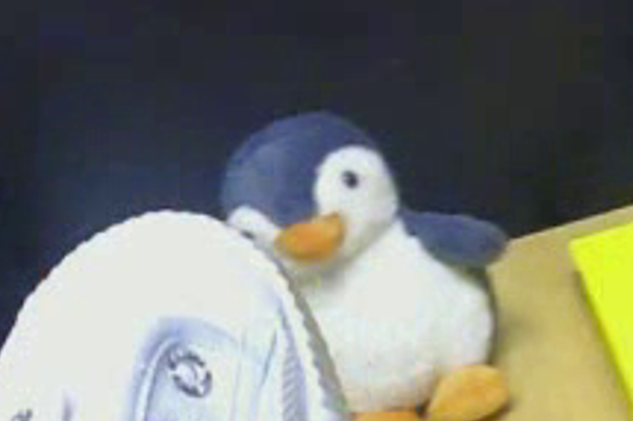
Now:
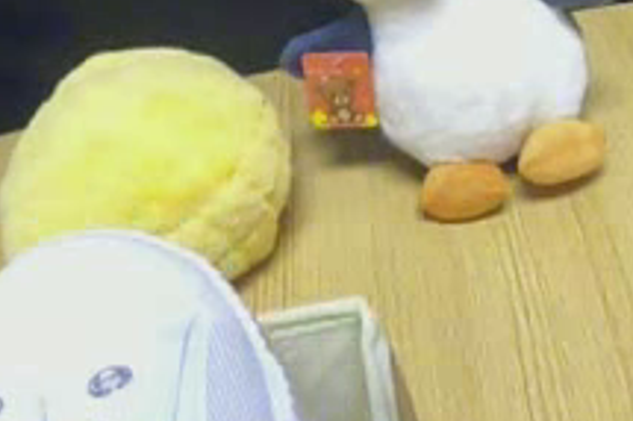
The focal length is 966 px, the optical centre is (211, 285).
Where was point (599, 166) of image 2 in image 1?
[505, 403]
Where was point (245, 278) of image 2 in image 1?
out of view
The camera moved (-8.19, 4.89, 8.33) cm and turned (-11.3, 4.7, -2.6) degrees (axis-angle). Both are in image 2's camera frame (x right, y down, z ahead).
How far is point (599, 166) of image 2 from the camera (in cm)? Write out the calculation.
Same point in image 1: (505, 403)
Lens distortion: too large to triangulate
Depth by eye ≈ 51.2 cm
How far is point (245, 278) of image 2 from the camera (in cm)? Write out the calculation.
Same point in image 1: out of view, so can't triangulate
Depth by eye ≈ 53.4 cm
